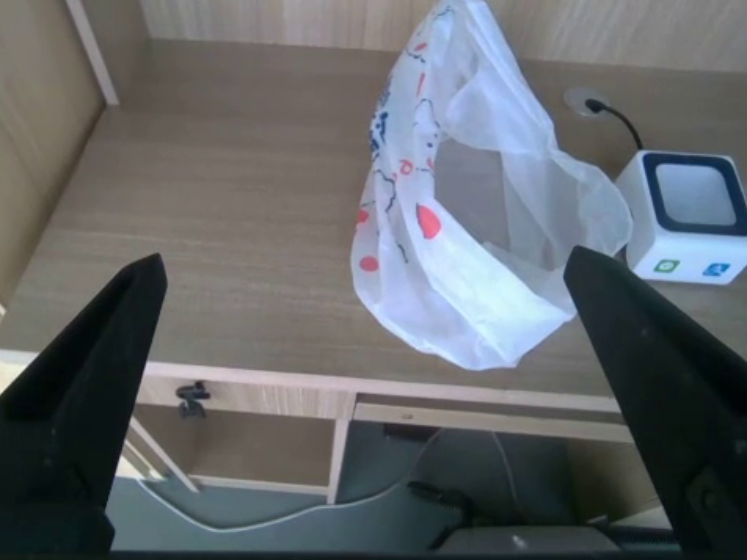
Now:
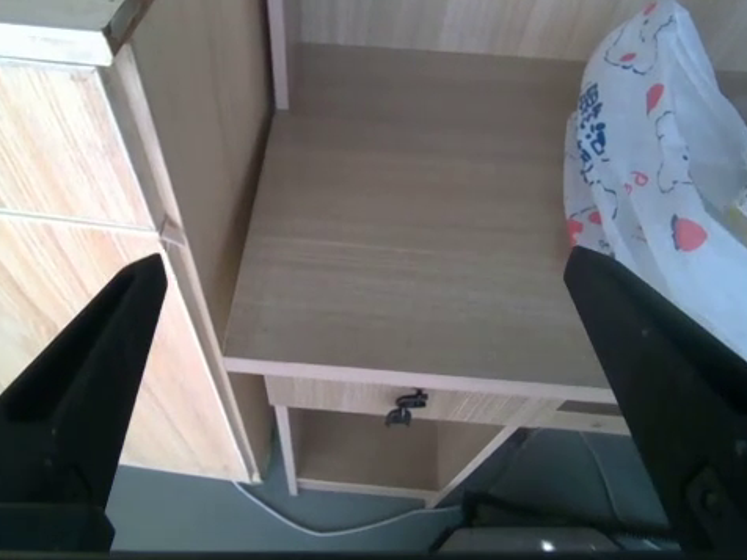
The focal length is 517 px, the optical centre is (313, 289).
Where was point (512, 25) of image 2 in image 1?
[351, 19]
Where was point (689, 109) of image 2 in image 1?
[498, 99]
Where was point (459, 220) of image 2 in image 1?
[260, 212]
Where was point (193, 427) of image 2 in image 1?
hidden
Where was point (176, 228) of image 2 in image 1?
out of view
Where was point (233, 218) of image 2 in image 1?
[35, 213]
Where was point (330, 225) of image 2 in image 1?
[129, 218]
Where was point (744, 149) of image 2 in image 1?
[548, 140]
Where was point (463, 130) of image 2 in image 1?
[290, 124]
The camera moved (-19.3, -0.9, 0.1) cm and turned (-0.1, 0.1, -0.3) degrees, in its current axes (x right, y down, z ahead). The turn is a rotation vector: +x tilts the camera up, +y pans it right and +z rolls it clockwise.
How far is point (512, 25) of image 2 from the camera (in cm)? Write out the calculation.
Same point in image 1: (351, 19)
Lens distortion: small
With the camera's turn undone = (351, 19) rotated by (0.1, -0.1, 0.3) degrees = (352, 18)
Disparity in x = 352 - 512 = -160 px
Pixels from centre = 352 - 313 = 39 px
Depth = (focal length * move right - pixels from centre * move ahead) / disparity = (517 * (-19.3) - 39 * 0.1) / (-160) = (-9978.1 - 3.9) / (-160) = -9982 / (-160) = 62.4 cm
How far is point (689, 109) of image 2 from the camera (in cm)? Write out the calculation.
Same point in image 1: (498, 99)
Lens distortion: small
With the camera's turn undone = (498, 99) rotated by (0.1, -0.1, 0.3) degrees = (498, 99)
Disparity in x = 498 - 689 = -191 px
Pixels from centre = 498 - 313 = 185 px
Depth = (focal length * move right - pixels from centre * move ahead) / disparity = (517 * (-19.3) - 185 * 0.1) / (-191) = (-9978.1 - 18.5) / (-191) = -9996.6 / (-191) = 52.3 cm
